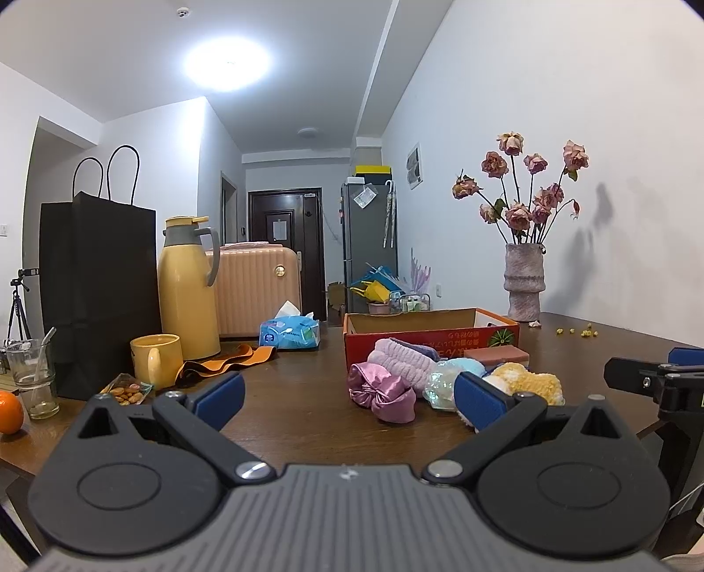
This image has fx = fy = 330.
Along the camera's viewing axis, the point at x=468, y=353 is 54 cm out.
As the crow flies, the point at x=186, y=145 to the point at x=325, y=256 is 287 cm.
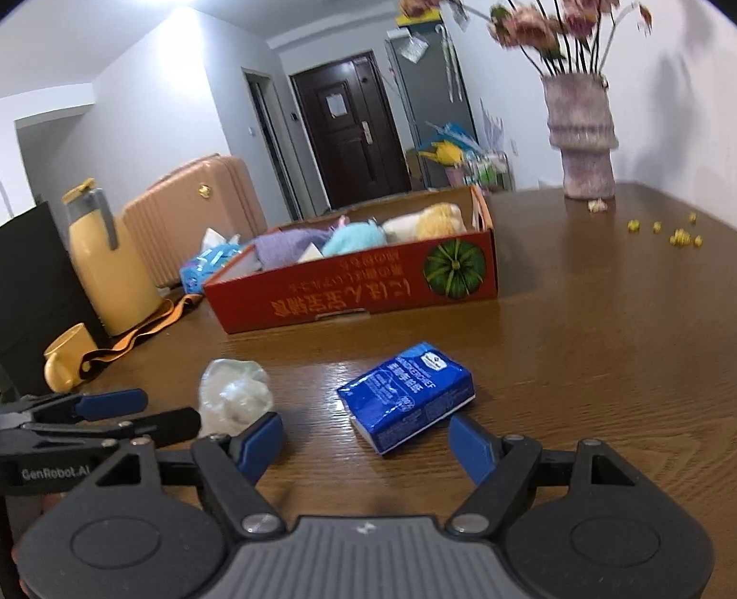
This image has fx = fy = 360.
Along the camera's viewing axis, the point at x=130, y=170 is 271 cm out.
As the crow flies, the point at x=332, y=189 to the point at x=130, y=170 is 282 cm.
